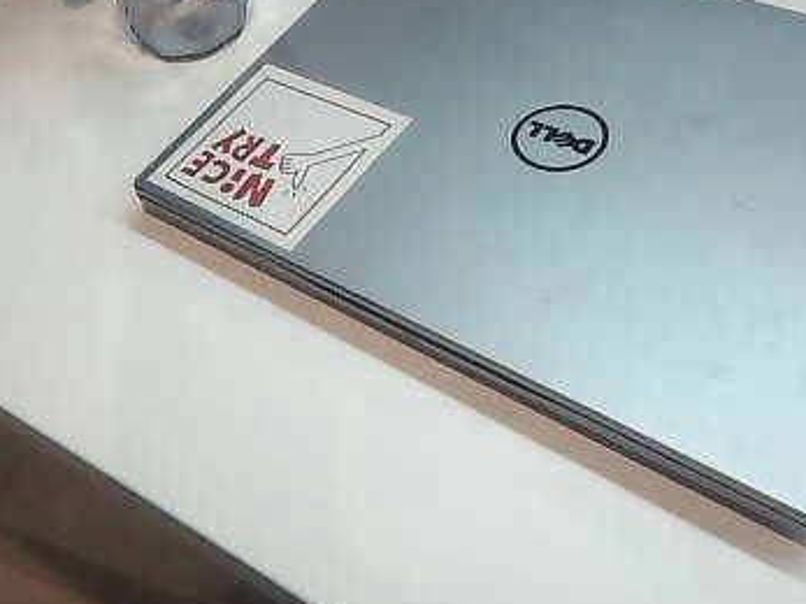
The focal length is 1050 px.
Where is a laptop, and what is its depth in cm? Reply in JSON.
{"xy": [688, 217], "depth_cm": 41.6}
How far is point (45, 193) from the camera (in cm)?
53.9
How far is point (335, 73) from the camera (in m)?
0.515
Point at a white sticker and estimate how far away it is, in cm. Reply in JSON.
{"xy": [286, 147], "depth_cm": 49.2}
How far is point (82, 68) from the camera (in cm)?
59.9
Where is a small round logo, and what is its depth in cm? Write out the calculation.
Location: (560, 140)
Opposite edges: (512, 138), (607, 138)
Apparent size = 607 - 512 = 95 px
Real size ≈ 3.9 cm
Depth = focal length * real size / apparent size = 1050 * 3.9 / 95 = 43.1 cm
